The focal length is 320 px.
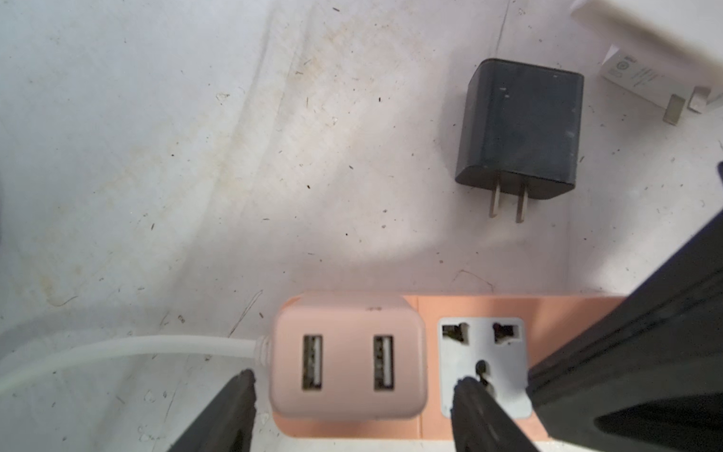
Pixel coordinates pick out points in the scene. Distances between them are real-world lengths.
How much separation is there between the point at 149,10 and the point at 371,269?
0.19 metres

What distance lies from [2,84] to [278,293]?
0.19 metres

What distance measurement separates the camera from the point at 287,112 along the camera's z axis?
0.547ft

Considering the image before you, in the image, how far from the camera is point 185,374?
152 mm

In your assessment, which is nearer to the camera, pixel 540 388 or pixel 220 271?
pixel 540 388

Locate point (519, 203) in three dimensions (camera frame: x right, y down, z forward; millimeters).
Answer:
(75, -10, 154)

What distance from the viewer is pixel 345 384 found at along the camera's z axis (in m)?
0.08

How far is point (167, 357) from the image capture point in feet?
0.50

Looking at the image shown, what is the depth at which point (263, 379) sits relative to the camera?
0.497 feet

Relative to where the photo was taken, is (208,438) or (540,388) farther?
(540,388)

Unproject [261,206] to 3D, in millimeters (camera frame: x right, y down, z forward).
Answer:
(-51, -10, 161)

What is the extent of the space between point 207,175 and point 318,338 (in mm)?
118

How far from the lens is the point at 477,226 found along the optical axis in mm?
157

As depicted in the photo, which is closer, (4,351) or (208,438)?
(208,438)

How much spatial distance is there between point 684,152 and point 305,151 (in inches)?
7.50

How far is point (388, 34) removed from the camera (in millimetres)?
172

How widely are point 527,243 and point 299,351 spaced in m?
0.12

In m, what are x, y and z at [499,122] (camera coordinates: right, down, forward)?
(0.060, -0.043, 0.140)

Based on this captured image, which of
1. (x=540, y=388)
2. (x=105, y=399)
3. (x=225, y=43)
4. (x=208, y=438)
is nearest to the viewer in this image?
(x=208, y=438)

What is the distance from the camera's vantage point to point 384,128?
0.541 feet

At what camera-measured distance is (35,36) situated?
0.18m

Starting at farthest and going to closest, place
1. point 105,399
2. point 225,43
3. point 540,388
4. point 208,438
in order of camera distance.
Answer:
point 225,43, point 105,399, point 540,388, point 208,438

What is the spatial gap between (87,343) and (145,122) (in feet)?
0.35
